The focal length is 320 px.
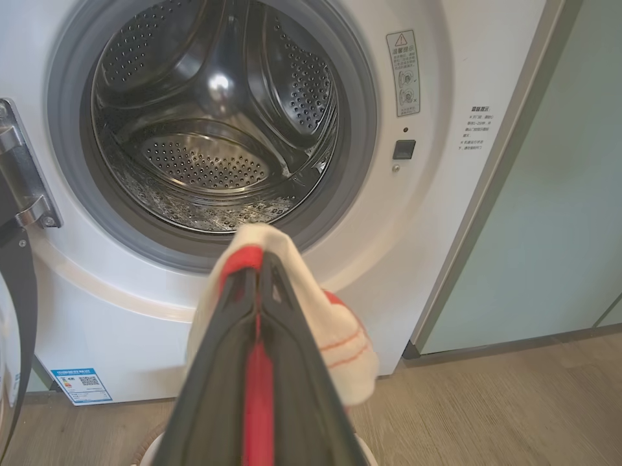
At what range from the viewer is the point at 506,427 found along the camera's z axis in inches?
24.97

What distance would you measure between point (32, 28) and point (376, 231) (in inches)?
16.43

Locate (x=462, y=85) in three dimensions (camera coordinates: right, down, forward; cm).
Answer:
(14.9, -14.7, 33.1)

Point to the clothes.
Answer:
[341,330]

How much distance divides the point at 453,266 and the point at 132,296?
0.467 meters

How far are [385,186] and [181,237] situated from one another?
28.0cm

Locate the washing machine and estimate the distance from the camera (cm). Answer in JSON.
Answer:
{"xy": [114, 336], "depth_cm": 43.5}

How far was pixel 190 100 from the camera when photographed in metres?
0.584

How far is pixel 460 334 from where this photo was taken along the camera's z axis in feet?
2.067

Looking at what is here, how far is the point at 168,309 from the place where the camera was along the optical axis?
0.437 metres

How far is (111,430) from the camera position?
1.744 feet

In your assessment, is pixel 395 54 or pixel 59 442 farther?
pixel 59 442

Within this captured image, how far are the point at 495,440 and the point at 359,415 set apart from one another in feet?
0.789

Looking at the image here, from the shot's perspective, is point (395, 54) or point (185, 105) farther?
point (185, 105)

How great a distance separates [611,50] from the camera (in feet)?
1.163

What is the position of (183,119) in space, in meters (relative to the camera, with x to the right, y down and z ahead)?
(-0.254, -0.227, 0.603)

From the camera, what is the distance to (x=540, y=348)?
31.57 inches

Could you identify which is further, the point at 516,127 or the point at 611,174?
the point at 611,174

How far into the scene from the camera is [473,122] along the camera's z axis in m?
0.358
